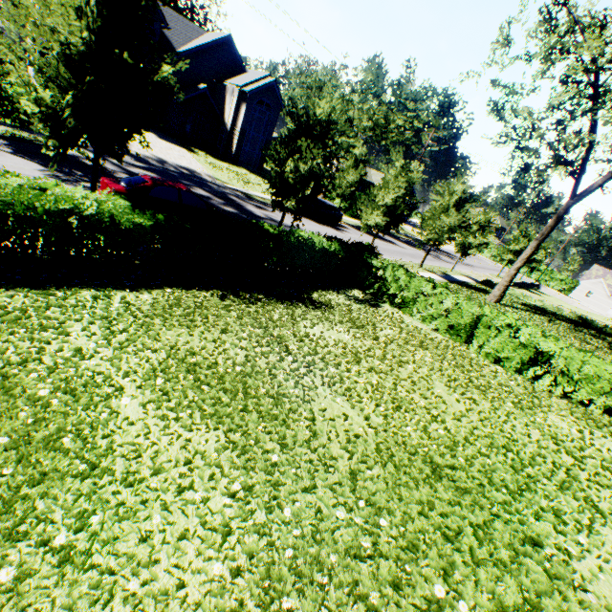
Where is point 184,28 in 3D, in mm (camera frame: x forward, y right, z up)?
(32594, -12987, 29589)

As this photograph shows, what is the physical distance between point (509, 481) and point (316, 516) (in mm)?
3014

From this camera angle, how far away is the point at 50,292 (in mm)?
5863

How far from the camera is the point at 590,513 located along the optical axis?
4.36 metres

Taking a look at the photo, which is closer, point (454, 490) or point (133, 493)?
point (133, 493)

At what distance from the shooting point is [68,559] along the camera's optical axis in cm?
247

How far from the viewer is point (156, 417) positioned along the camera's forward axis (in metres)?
4.01

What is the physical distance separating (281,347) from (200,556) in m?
4.07

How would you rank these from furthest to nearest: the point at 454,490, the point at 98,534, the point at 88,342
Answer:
the point at 88,342 → the point at 454,490 → the point at 98,534

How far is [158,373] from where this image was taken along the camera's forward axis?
4.77 meters

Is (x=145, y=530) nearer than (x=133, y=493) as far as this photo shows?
Yes

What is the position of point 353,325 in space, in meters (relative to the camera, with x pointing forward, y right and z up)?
(8.99, 1.39, -0.58)

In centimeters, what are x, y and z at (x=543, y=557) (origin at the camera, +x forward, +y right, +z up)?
(313, 243, -257)

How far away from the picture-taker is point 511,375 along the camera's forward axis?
9383 millimetres

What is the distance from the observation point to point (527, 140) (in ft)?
54.0

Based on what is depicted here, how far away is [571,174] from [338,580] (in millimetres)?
24545

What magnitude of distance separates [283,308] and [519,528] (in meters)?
6.54

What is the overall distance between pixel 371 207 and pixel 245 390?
15.2m

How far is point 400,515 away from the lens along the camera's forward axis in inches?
131

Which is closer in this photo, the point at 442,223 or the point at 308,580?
the point at 308,580

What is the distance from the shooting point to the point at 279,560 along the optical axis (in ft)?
8.97

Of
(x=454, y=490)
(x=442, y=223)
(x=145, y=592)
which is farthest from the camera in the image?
(x=442, y=223)

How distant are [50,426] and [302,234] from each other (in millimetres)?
9601
